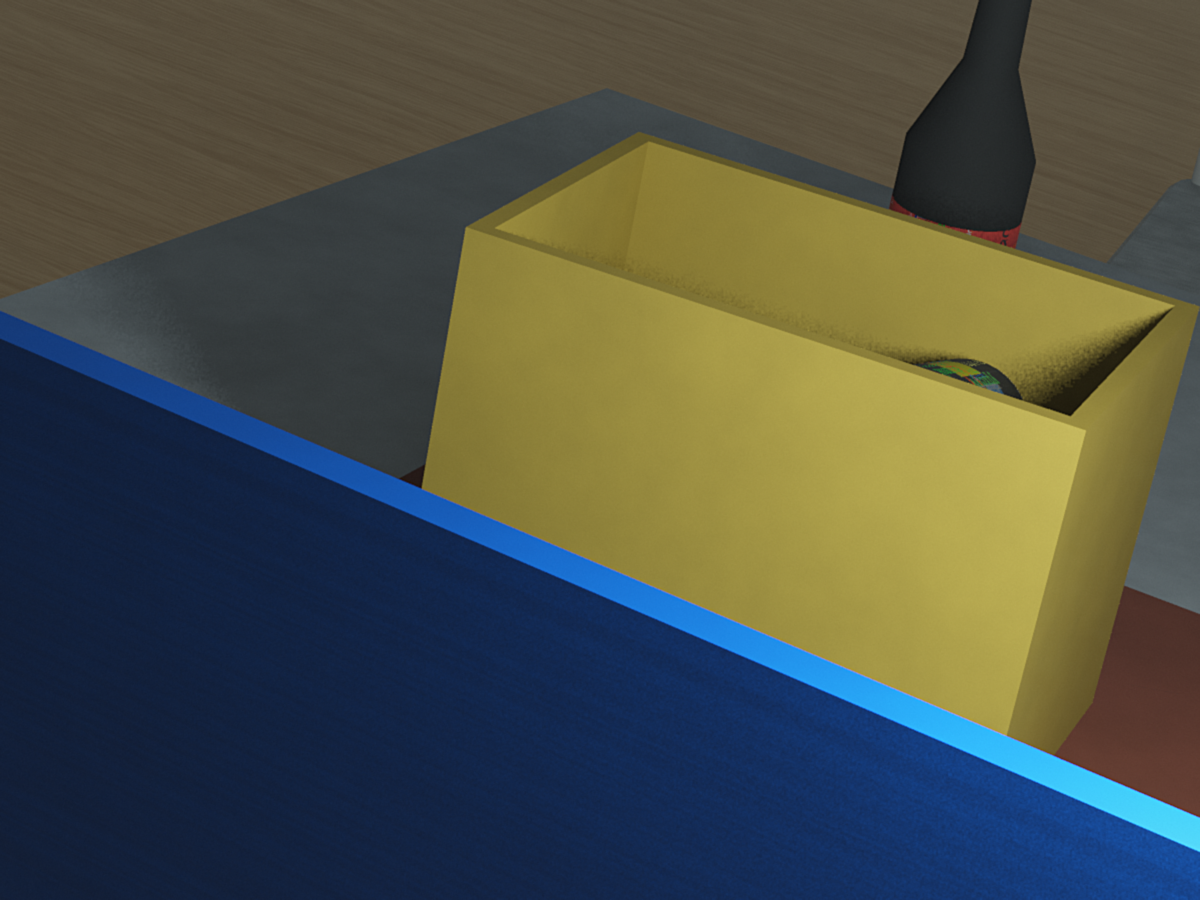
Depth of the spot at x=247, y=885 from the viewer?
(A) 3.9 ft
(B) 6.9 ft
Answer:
A
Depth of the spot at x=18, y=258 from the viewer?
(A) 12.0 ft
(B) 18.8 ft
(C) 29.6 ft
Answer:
A
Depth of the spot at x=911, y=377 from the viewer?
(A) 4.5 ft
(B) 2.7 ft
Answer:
A
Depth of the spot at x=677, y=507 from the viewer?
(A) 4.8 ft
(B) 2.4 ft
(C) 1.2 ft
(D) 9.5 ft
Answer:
A
